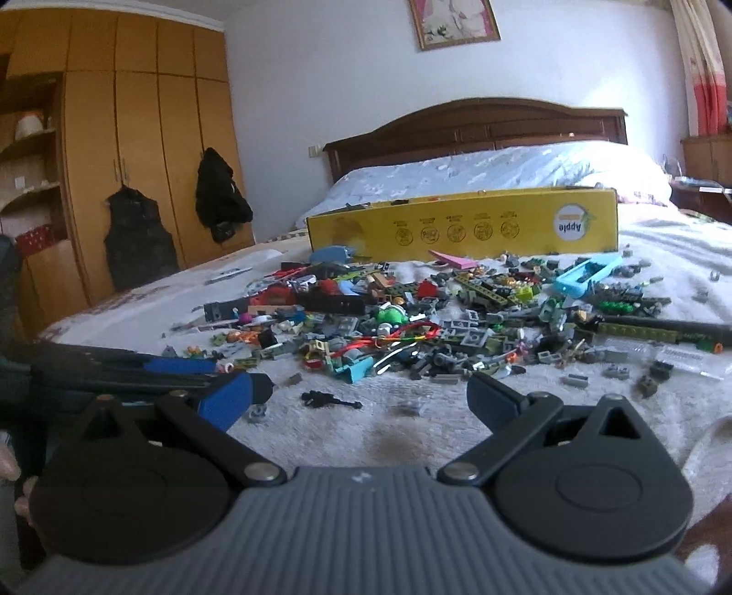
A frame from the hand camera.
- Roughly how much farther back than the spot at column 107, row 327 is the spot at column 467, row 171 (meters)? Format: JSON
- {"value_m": 1.21}
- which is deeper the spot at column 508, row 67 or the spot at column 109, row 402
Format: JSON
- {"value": "spot at column 508, row 67"}
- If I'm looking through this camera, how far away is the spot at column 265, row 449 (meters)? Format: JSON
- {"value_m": 0.18}
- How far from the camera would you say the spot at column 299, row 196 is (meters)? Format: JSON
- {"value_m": 2.68}
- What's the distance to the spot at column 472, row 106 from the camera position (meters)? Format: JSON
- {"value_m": 1.90}
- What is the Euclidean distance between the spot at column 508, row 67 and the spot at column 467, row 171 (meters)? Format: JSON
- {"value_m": 0.94}
